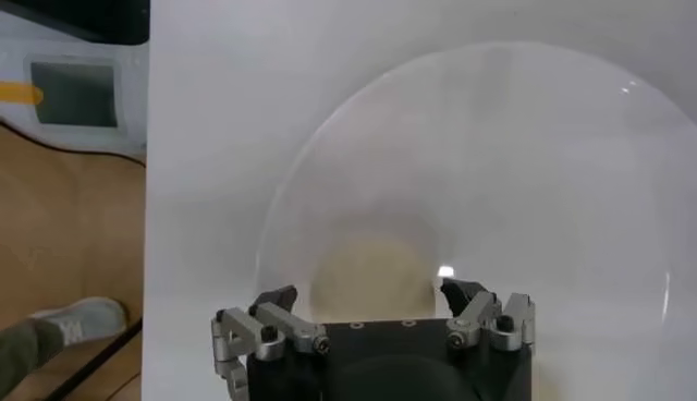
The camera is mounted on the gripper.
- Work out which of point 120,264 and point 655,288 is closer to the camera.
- point 655,288
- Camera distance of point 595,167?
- 237 millimetres
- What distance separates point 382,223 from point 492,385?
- 124 millimetres
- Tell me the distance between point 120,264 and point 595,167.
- 1062 millimetres
